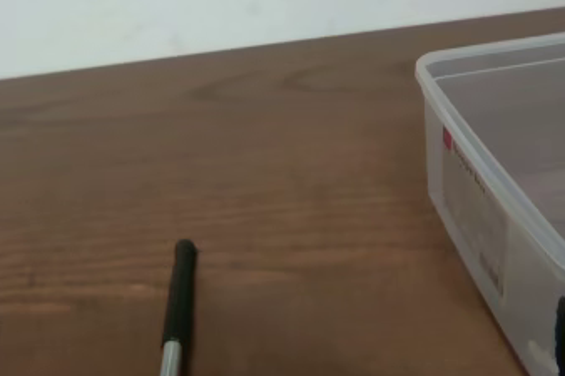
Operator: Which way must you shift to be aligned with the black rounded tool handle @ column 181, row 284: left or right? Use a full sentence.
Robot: Relative to my fingers, the black rounded tool handle @ column 181, row 284 is on my left.
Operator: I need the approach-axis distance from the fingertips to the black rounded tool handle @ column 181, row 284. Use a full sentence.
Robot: For the fingertips to be even with the black rounded tool handle @ column 181, row 284, the arm must advance 16.8 cm.
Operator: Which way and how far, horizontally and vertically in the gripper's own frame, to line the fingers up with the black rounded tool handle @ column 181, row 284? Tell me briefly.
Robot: Move 6.1 cm to the left and 14.5 cm down.
